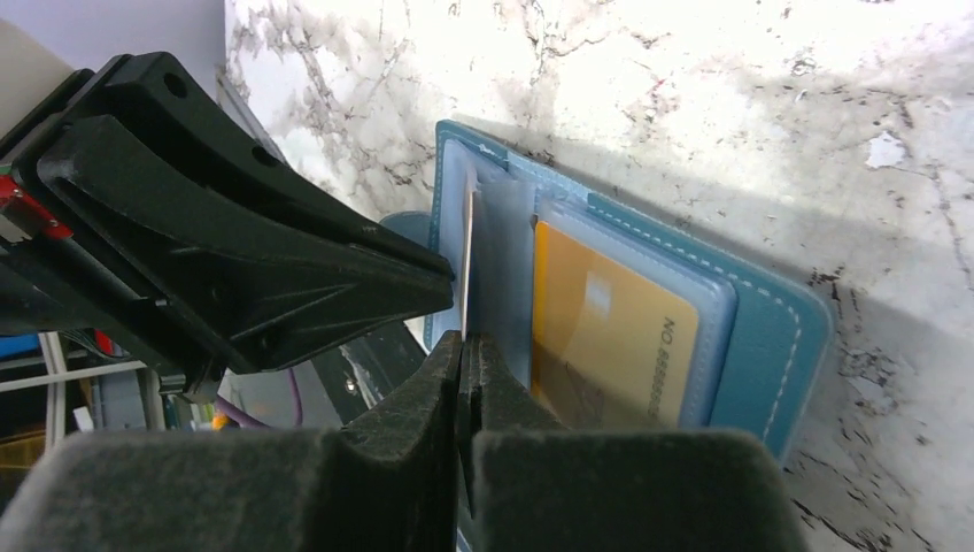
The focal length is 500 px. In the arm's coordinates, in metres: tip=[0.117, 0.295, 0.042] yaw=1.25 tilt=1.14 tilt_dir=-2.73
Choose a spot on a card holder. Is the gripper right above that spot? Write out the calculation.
Card holder: at (779, 344)
Going straight down, the gripper lands at: (521, 331)
Error right in the image ≈ 0.080 m
Error up in the image ≈ 0.013 m (measured parallel to the ground, though from here the point appears below the landing spot)
Image right, in the arm's axes = (cos(yaw), sin(yaw)) = (cos(1.25), sin(1.25)) = (0.315, 0.949)
Image up, in the arm's axes = (-sin(yaw), cos(yaw)) = (-0.949, 0.315)
Move = error right * image right + error up * image up = 0.080 * (0.315, 0.949) + 0.013 * (-0.949, 0.315) = (0.013, 0.080) m
Target = tip + move = (0.117, 0.295) + (0.013, 0.080) = (0.130, 0.375) m
Length of the move = sqrt(0.013^2 + 0.080^2) = 0.081 m
Lined up (within 0.02 m)? 0.081 >= 0.02, so no
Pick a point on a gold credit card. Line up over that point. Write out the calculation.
Gold credit card: at (613, 327)
Going straight down, the gripper lands at: (521, 331)
Error right in the image ≈ 0.040 m
Error up in the image ≈ 0.009 m
Image right, in the arm's axes = (cos(yaw), sin(yaw)) = (cos(1.25), sin(1.25)) = (0.315, 0.949)
Image up, in the arm's axes = (-sin(yaw), cos(yaw)) = (-0.949, 0.315)
Move = error right * image right + error up * image up = 0.040 * (0.315, 0.949) + 0.009 * (-0.949, 0.315) = (0.004, 0.041) m
Target = tip + move = (0.117, 0.295) + (0.004, 0.041) = (0.121, 0.336) m
Length of the move = sqrt(0.004^2 + 0.041^2) = 0.041 m
Already lined up (within 0.02 m)? 0.041 >= 0.02, so no
